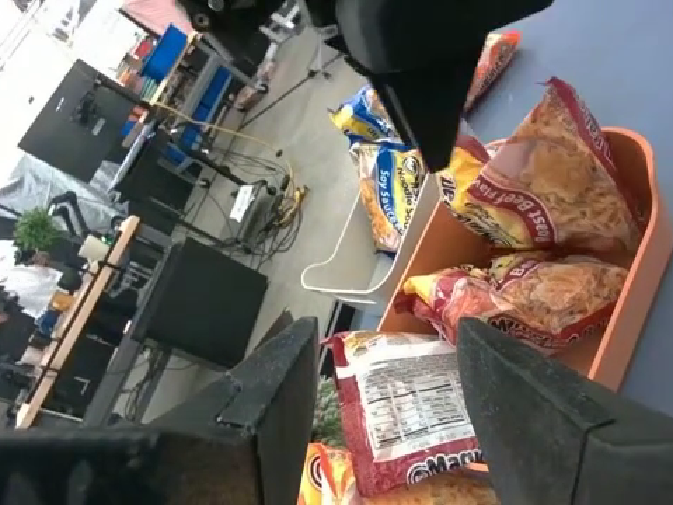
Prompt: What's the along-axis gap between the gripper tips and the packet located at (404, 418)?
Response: 11 centimetres

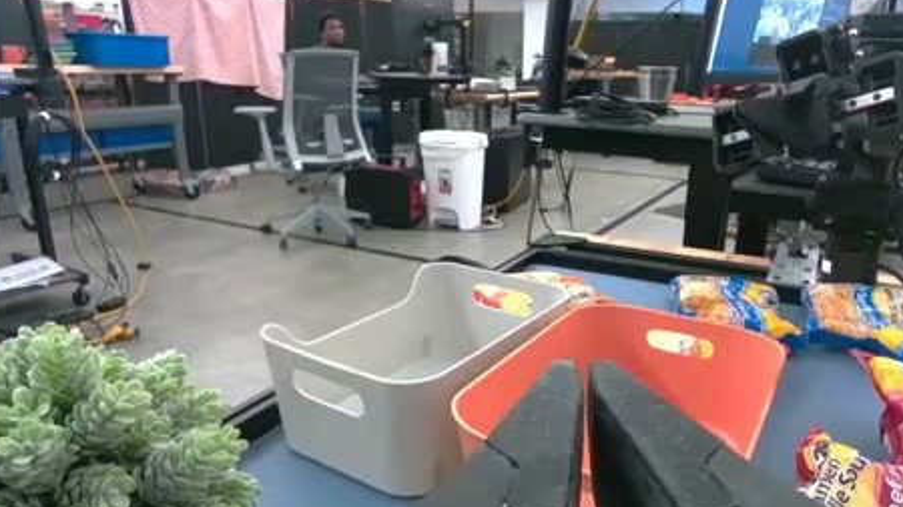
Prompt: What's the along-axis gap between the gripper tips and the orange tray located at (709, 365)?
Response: 30 centimetres

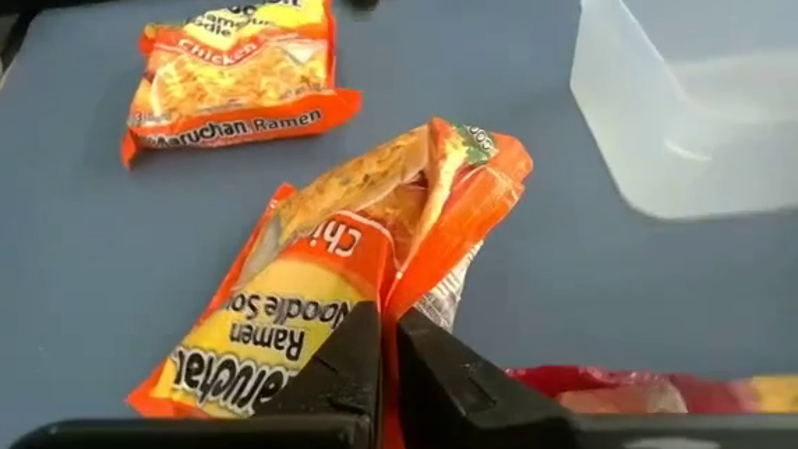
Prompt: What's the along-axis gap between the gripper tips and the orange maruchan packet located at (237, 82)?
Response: 16 centimetres

